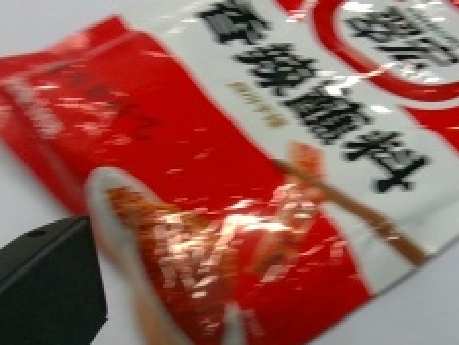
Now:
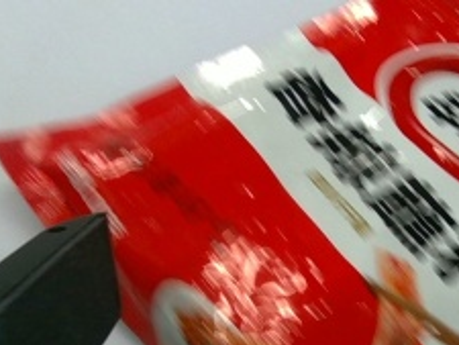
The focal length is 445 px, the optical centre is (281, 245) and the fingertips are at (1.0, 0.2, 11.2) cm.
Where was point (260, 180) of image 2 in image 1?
[186, 88]
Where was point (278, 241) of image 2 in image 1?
[200, 134]
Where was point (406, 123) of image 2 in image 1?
[326, 39]
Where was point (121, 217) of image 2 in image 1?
[60, 122]
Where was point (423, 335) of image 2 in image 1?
[328, 204]
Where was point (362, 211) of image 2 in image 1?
[278, 110]
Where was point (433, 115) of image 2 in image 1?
[353, 31]
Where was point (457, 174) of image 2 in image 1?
[373, 79]
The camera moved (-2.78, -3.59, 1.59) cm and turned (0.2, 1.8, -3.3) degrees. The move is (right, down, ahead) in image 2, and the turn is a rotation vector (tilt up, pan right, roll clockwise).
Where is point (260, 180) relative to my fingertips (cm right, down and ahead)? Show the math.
In image 1: (186, 88)
Lens distortion: small
Without the rotation = (186, 88) rotated by (-0.2, -1.8, 3.3) degrees = (181, 83)
Disparity in y = 83 - 180 = -97 px
Pixels from centre = 83 - 245 = -162 px
Depth = (focal length * move down - pixels from centre * move ahead) / disparity = (445 * (-3.59) - (-162) * 1.59) / (-97) = (-1597.55 - (-257.58)) / (-97) = -1339.97 / (-97) = 13.8 cm
Right of the camera = (x - centre x) * depth / focal length = (260 - 281) * 13.8 / 445 = -0.7 cm
Down from the camera = (y - centre y) * depth / focal length = (180 - 245) * 13.8 / 445 = -2.0 cm
From the fingertips = (right, down, depth) - fingertips = (-0.7, -2.0, 13.8) - (1.0, 0.2, 11.2) = (-1.7, -2.2, 2.6) cm
Between the fingers? no
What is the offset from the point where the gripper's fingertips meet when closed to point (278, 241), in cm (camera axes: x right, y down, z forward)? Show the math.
In image 1: (200, 134)
Lens distortion: small
Without the rotation = (200, 134) rotated by (-0.2, -1.8, 3.3) degrees = (192, 130)
Disparity in y = 130 - 241 = -111 px
Pixels from centre = 130 - 245 = -115 px
Depth = (focal length * move down - pixels from centre * move ahead) / disparity = (445 * (-3.59) - (-115) * 1.59) / (-111) = (-1597.55 - (-182.85)) / (-111) = -1414.7 / (-111) = 12.7 cm
Right of the camera = (x - centre x) * depth / focal length = (278 - 281) * 12.7 / 445 = -0.1 cm
Down from the camera = (y - centre y) * depth / focal length = (241 - 245) * 12.7 / 445 = -0.1 cm
From the fingertips = (right, down, depth) - fingertips = (-0.1, -0.1, 12.7) - (1.0, 0.2, 11.2) = (-1.1, -0.3, 1.5) cm
Between the fingers? no
